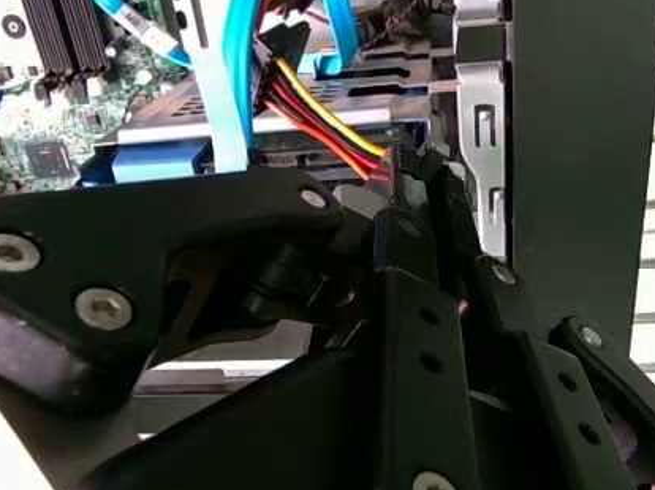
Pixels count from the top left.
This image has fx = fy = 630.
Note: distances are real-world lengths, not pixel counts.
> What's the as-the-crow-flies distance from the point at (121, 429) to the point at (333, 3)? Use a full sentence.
The distance of the point at (121, 429) from the point at (333, 3) is about 16.7 cm.
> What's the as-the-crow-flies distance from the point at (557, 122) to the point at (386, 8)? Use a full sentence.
The distance of the point at (557, 122) from the point at (386, 8) is about 16.0 cm.
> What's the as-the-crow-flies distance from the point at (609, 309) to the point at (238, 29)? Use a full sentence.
The distance of the point at (609, 309) from the point at (238, 29) is about 12.9 cm.
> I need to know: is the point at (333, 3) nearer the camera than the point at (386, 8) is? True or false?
True.
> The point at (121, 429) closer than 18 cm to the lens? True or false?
True.
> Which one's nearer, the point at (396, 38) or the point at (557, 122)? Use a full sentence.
Looking at the point at (396, 38) and the point at (557, 122), what sits nearer the lens is the point at (557, 122).
